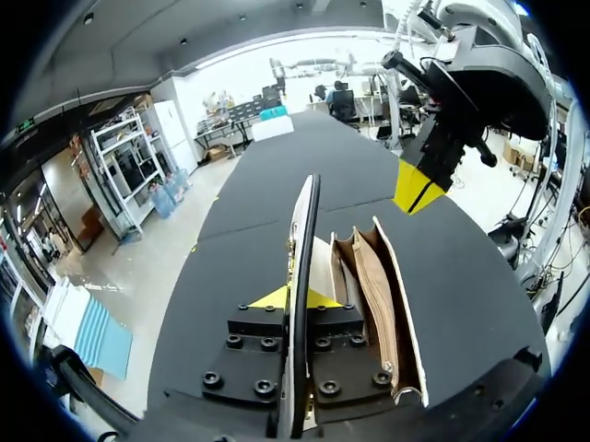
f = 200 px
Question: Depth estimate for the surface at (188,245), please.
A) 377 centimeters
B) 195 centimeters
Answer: B) 195 centimeters

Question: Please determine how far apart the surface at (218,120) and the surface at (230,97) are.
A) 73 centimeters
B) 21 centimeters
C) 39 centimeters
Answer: A) 73 centimeters

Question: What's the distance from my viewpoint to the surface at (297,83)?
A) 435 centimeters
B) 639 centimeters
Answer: A) 435 centimeters

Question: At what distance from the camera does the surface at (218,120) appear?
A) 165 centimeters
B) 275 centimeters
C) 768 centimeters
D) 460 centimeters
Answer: D) 460 centimeters

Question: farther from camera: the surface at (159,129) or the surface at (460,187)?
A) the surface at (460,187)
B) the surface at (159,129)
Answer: B) the surface at (159,129)

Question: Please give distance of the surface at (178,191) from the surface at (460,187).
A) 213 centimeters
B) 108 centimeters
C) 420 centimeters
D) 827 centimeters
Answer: C) 420 centimeters

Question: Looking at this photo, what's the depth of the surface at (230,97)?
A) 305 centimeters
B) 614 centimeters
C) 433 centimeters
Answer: C) 433 centimeters

